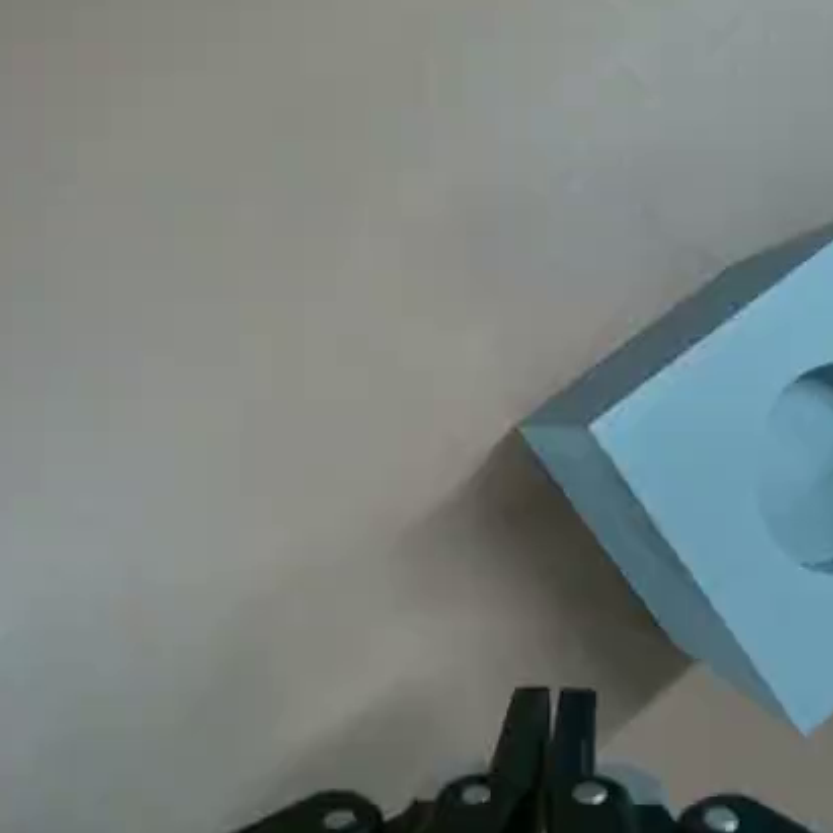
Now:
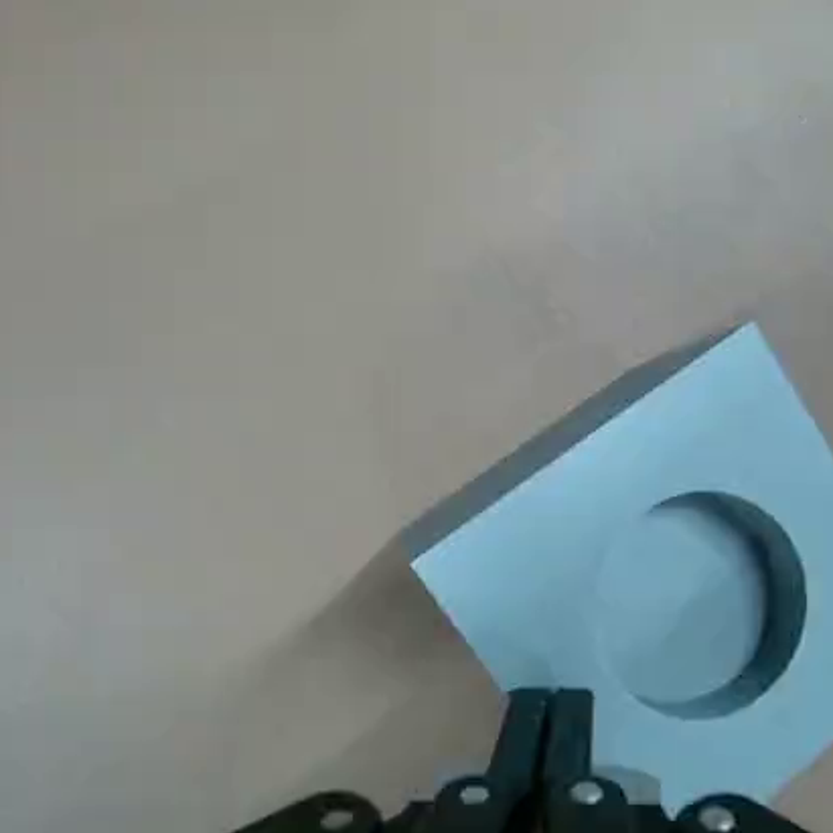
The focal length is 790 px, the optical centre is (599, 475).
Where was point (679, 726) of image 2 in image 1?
[824, 580]
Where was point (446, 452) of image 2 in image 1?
[561, 346]
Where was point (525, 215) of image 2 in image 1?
[630, 111]
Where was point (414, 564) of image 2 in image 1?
[589, 430]
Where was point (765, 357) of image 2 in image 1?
out of view
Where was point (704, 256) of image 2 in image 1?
[799, 150]
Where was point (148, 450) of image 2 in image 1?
[285, 347]
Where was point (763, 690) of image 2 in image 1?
out of view
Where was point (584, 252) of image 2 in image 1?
[686, 147]
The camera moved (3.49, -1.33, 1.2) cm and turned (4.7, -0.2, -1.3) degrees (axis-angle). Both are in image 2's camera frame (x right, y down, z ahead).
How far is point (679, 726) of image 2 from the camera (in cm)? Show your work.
Match in image 1: (824, 580)
Lens distortion: small
Without the rotation = (824, 580) rotated by (-4.7, 0.2, 1.3) degrees = (827, 652)
Parallax in x = 827 - 679 = 148 px
Pixels from centre = 827 - 599 = 228 px
Depth = (focal length × move right - pixels from centre × move ahead) / parallax = (790 × 3.49 - 228 × 1.2) / 148 = (2757.1 - 273.6) / 148 = 2483.5 / 148 = 16.8 cm
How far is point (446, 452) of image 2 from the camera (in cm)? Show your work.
Match in image 1: (561, 346)
Lens distortion: small
Without the rotation = (561, 346) rotated by (-4.7, 0.2, 1.3) degrees = (566, 411)
Parallax in x = 566 - 446 = 120 px
Pixels from centre = 566 - 599 = -33 px
Depth = (focal length × move right - pixels from centre × move ahead) / parallax = (790 × 3.49 - (-33) × 1.2) / 120 = (2757.1 - (-39.6)) / 120 = 2796.7 / 120 = 23.3 cm
